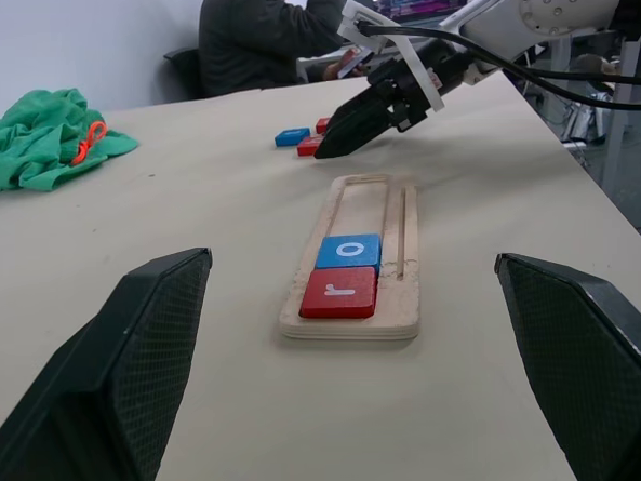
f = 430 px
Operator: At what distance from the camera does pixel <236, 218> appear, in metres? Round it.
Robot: 0.31 m
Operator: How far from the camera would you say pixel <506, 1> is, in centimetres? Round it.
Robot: 30 cm
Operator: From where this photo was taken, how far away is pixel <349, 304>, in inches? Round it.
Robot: 7 in
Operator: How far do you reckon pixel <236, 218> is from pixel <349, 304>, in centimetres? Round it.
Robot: 15 cm
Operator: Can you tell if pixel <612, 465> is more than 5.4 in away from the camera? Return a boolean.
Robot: false
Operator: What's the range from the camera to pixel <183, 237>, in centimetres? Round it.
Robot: 29 cm
